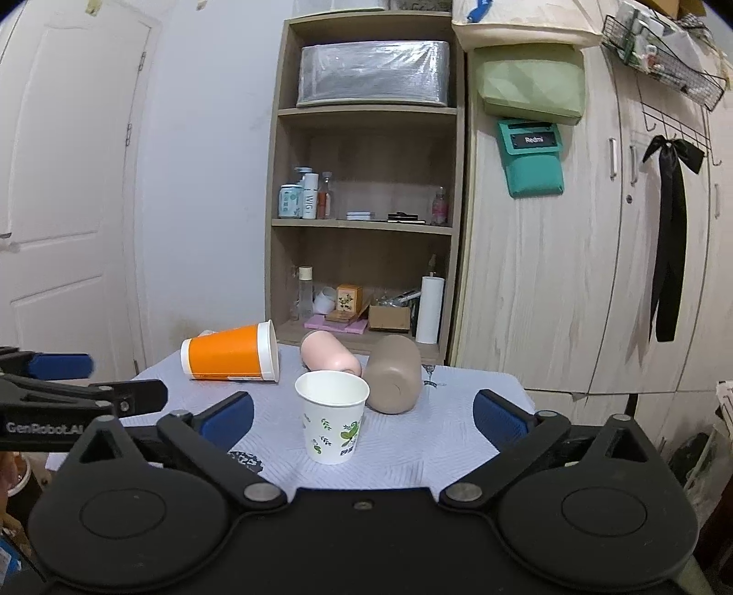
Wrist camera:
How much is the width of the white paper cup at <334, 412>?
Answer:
57 millimetres
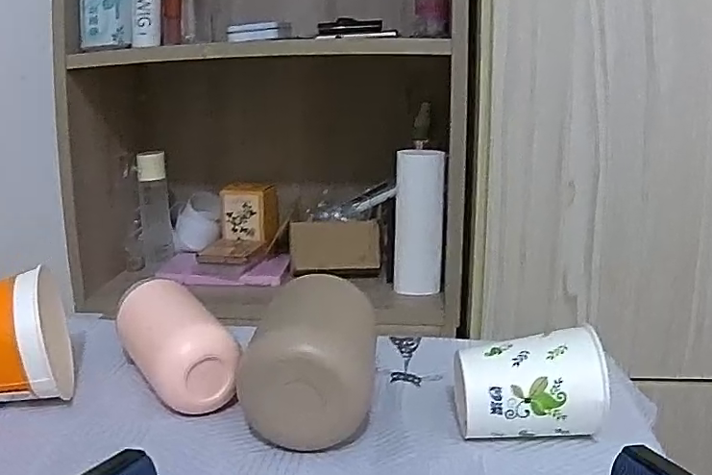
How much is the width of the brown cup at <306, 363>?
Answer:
74 millimetres
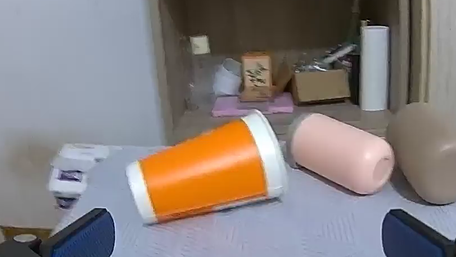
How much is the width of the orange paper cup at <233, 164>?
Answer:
72 millimetres
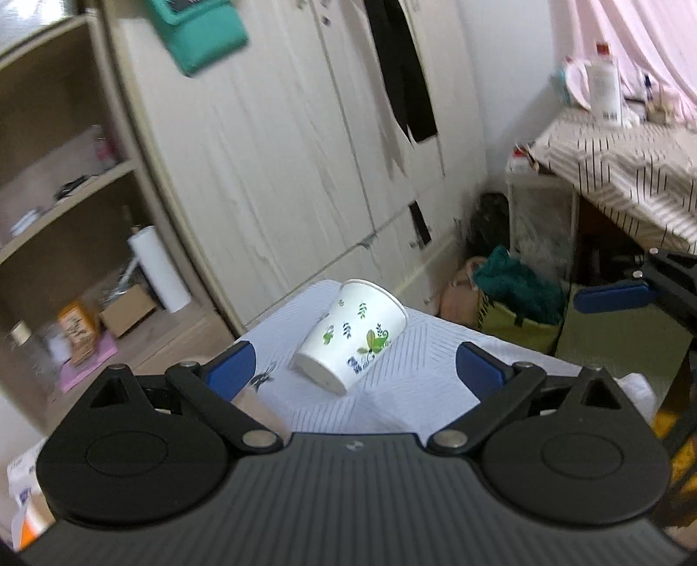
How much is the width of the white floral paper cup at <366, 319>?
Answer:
54 millimetres
